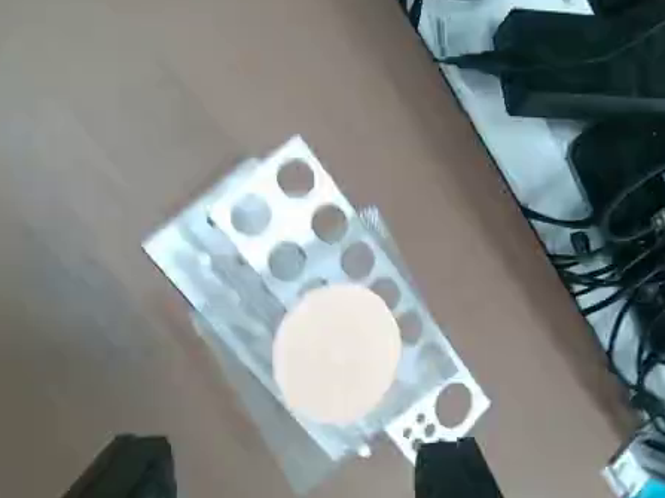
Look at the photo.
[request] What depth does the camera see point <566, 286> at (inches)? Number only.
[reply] 21.3
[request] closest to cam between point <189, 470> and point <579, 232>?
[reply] point <189, 470>
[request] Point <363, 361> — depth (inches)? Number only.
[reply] 13.5
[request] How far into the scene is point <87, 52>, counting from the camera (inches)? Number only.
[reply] 14.5
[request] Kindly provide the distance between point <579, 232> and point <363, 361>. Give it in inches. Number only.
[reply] 11.4
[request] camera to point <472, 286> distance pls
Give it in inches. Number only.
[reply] 19.4
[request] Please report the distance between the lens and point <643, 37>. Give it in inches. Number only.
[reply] 19.0
